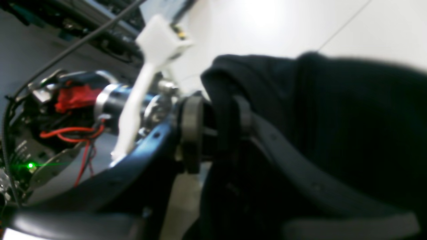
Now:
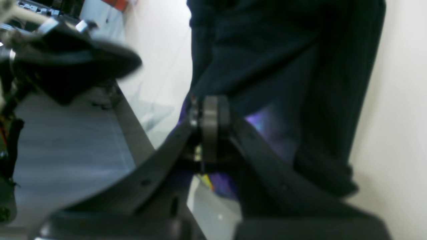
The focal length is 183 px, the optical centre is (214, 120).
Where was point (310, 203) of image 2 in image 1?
on the gripper
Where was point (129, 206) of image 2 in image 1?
on the gripper
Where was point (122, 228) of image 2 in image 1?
on the gripper
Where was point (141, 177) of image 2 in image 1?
on the gripper
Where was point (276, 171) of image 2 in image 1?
on the gripper
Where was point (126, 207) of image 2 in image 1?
on the gripper
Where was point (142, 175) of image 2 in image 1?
on the gripper
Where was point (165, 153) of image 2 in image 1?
on the gripper
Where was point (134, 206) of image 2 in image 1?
on the gripper
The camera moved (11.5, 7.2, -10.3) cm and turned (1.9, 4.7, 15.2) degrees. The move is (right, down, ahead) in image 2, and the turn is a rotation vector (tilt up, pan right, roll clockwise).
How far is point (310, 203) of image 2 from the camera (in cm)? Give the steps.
In image 1: it moves with the camera, so can't triangulate
Depth by eye ≈ 5.1 cm
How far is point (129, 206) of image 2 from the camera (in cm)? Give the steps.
In image 1: it moves with the camera, so can't triangulate
Depth by eye ≈ 4.9 cm
